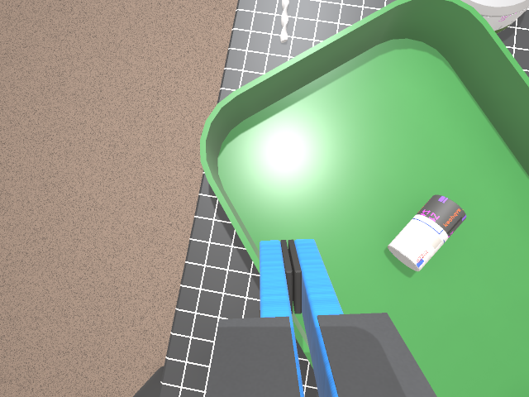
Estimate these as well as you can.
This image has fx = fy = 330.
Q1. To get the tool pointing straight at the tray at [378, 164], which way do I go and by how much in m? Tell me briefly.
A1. Translate 0.080 m right and 0.015 m up.

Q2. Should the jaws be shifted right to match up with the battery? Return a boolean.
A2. true

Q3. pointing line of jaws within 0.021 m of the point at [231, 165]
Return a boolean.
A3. false

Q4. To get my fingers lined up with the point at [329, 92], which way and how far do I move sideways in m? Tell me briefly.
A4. About 0.045 m right.

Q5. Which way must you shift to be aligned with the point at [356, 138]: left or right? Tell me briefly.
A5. Right, that's it.

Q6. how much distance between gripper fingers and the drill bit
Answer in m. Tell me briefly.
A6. 0.215 m in a straight line.

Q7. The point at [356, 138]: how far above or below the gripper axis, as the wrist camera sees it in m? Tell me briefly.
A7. Approximately 0.034 m up.

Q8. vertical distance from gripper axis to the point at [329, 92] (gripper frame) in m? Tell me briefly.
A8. Should be 0.068 m up.

